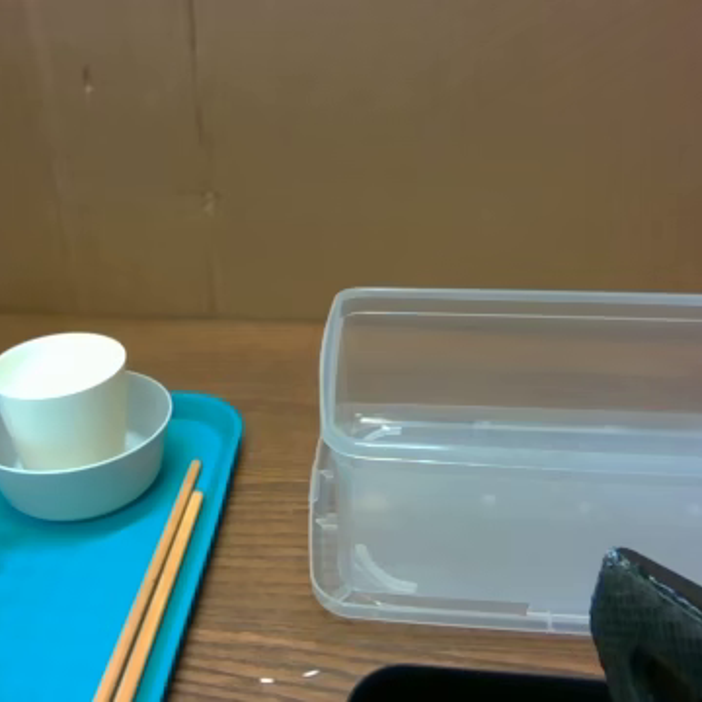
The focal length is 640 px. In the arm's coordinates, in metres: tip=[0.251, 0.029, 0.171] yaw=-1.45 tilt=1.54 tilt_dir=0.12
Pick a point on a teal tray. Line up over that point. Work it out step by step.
Teal tray: at (65, 568)
Going straight down, the gripper lands: below the picture
Error right in the picture ≈ -0.124 m
Error up in the picture ≈ 0.182 m
Picture right, in the arm's axes = (cos(yaw), sin(yaw)) = (cos(-1.45), sin(-1.45)) = (0.121, -0.993)
Picture up, in the arm's axes = (-sin(yaw), cos(yaw)) = (0.993, 0.121)
Move = error right × picture right + error up × picture up = -0.124 × (0.121, -0.993) + 0.182 × (0.993, 0.121) = (0.166, 0.145) m
Goal = tip + move = (0.251, 0.029) + (0.166, 0.145) = (0.417, 0.174) m
Distance to move = √(0.166² + 0.145²) = 0.220 m
Lined up before moving (within 0.02 m)? 0.220 ≥ 0.02, so no
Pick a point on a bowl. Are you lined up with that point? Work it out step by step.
Bowl: at (86, 490)
Going straight down, the gripper lands: below the picture
Error right in the picture ≈ -0.115 m
Error up in the picture ≈ 0.209 m
Picture right, in the arm's axes = (cos(yaw), sin(yaw)) = (cos(-1.45), sin(-1.45)) = (0.121, -0.993)
Picture up, in the arm's axes = (-sin(yaw), cos(yaw)) = (0.993, 0.121)
Move = error right × picture right + error up × picture up = -0.115 × (0.121, -0.993) + 0.209 × (0.993, 0.121) = (0.194, 0.139) m
Goal = tip + move = (0.251, 0.029) + (0.194, 0.139) = (0.445, 0.168) m
Distance to move = √(0.194² + 0.139²) = 0.239 m
Lined up (within 0.02 m)? 0.239 ≥ 0.02, so no
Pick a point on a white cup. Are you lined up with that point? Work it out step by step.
White cup: at (55, 379)
Going straight down, the gripper lands: below the picture
Error right in the picture ≈ -0.130 m
Error up in the picture ≈ 0.234 m
Picture right, in the arm's axes = (cos(yaw), sin(yaw)) = (cos(-1.45), sin(-1.45)) = (0.121, -0.993)
Picture up, in the arm's axes = (-sin(yaw), cos(yaw)) = (0.993, 0.121)
Move = error right × picture right + error up × picture up = -0.130 × (0.121, -0.993) + 0.234 × (0.993, 0.121) = (0.217, 0.157) m
Goal = tip + move = (0.251, 0.029) + (0.217, 0.157) = (0.468, 0.186) m
Distance to move = √(0.217² + 0.157²) = 0.268 m
Lined up (within 0.02 m)? 0.268 ≥ 0.02, so no
